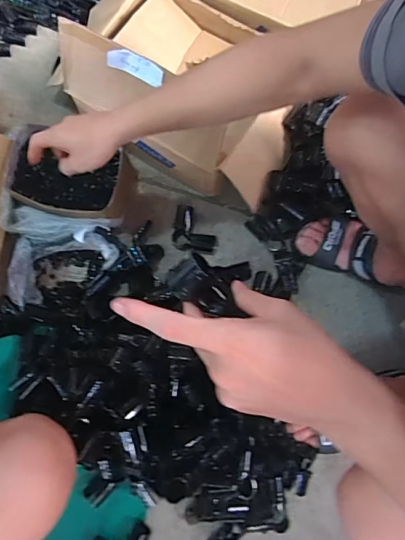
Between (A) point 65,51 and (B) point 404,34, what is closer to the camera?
(B) point 404,34

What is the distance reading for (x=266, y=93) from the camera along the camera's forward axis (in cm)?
43.3

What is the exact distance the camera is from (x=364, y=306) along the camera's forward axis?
811 mm

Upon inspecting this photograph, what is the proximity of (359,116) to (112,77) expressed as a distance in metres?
0.39

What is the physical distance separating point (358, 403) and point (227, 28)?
2.363ft

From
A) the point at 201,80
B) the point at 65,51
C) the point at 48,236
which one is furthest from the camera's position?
the point at 48,236

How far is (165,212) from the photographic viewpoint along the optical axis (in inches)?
31.73

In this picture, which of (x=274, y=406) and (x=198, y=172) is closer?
(x=274, y=406)

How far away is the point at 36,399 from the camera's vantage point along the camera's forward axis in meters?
0.69

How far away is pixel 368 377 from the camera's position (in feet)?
0.96

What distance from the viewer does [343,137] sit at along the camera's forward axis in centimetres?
45.3

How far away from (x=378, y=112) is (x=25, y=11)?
803 mm

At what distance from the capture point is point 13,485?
434 mm

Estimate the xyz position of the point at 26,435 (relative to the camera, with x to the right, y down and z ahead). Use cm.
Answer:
(-18.7, 17.3, 45.8)

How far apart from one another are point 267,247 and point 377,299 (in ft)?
0.74

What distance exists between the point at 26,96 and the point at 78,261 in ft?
1.21

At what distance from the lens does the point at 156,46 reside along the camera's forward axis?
2.478ft

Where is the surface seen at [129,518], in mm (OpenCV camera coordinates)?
(-124, 415, 747)

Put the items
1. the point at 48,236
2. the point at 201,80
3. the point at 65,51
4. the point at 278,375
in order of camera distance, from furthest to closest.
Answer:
the point at 48,236 → the point at 65,51 → the point at 201,80 → the point at 278,375

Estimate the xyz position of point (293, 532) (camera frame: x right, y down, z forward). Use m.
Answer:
(0.150, 0.429, 0.738)

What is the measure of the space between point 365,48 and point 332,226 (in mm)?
460

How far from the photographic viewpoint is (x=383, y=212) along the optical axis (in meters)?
0.50

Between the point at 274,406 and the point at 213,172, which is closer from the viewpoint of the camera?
the point at 274,406
